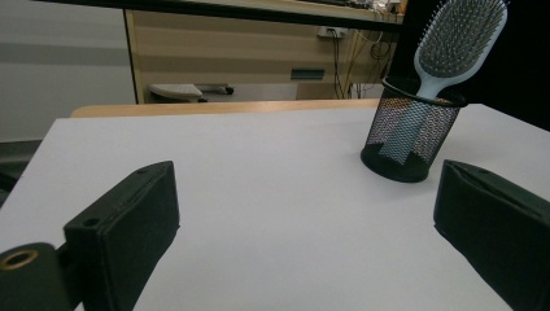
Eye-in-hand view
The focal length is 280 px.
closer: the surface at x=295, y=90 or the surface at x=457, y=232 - The surface at x=457, y=232
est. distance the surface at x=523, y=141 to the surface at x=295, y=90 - 196.0 cm
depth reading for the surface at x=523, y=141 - 47.4 cm
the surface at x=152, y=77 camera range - 132.4 cm
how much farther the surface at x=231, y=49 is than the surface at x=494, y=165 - 99.8 cm
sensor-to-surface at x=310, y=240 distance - 23.1 cm
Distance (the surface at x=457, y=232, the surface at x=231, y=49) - 143.7 cm
